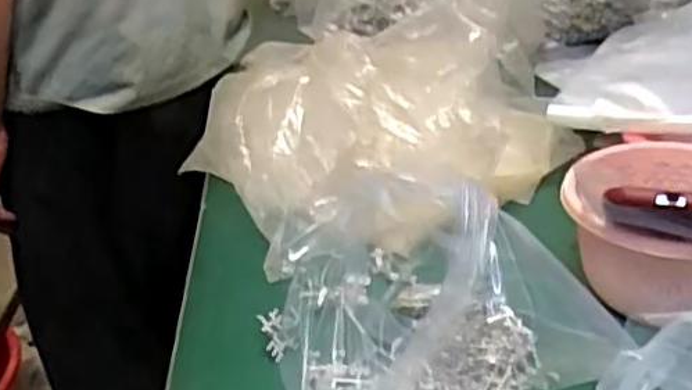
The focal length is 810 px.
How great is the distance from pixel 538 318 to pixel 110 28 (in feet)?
1.71

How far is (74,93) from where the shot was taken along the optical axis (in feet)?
2.76

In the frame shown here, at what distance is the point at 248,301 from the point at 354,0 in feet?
1.86

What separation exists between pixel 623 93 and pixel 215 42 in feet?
1.56

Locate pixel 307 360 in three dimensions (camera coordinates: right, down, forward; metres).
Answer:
(-0.026, 0.110, 0.538)

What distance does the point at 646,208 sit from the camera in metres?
0.48

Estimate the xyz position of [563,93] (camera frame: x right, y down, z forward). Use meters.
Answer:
(0.191, -0.088, 0.711)

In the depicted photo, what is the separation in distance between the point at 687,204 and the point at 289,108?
38.2 centimetres

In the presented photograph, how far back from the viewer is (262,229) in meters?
0.69

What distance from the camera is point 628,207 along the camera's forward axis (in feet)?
1.58

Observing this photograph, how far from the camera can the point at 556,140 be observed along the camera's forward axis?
0.76 m

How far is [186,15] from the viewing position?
2.969 feet

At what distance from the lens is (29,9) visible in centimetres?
81.7

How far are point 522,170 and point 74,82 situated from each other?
0.46m

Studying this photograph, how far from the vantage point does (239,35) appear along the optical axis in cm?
96.7

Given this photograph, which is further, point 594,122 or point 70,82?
point 70,82

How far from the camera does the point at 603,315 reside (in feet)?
1.73

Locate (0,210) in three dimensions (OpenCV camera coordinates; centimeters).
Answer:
(-38.2, 1.8, 91.1)
